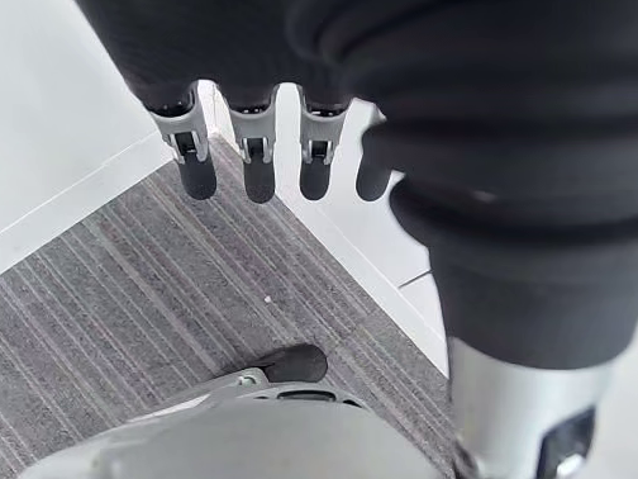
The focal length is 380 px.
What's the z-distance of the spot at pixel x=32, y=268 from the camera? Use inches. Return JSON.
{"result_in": 23.3}
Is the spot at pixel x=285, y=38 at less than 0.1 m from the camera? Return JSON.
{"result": true}
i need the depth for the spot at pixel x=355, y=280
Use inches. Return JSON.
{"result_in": 25.9}
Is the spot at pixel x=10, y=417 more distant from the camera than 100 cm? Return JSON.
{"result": false}
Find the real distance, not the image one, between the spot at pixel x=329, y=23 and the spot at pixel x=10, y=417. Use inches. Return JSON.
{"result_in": 28.0}
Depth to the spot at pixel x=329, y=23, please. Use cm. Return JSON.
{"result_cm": 6.2}
